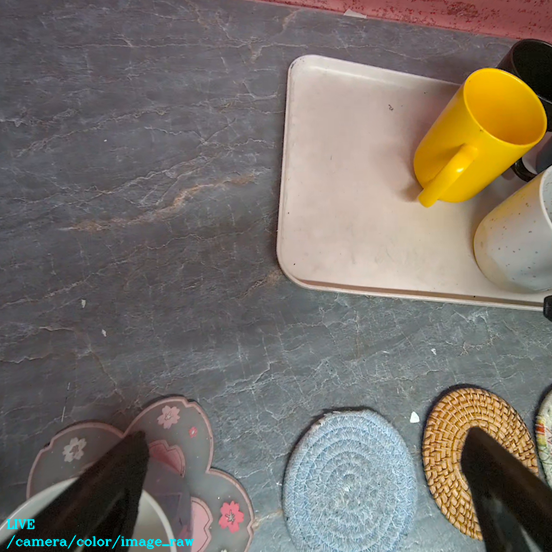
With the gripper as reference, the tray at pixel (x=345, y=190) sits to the right.
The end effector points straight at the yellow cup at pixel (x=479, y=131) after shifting 14.8 cm to the right and 6.2 cm up.
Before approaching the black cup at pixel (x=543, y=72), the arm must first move 25.6 cm to the right and 10.6 cm up.
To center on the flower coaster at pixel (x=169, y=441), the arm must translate left.
